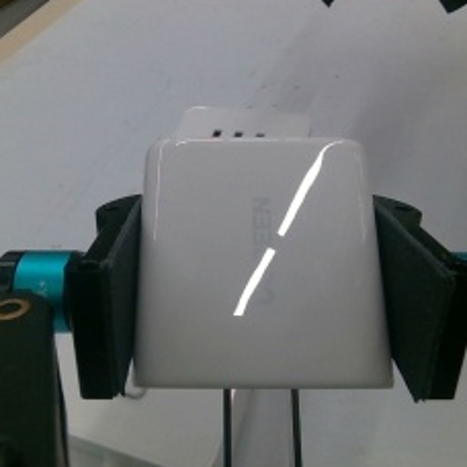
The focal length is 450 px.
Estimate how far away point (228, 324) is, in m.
0.090
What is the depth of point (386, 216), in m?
0.095
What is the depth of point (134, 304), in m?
0.093
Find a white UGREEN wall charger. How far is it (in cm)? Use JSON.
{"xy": [263, 308], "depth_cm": 9.0}
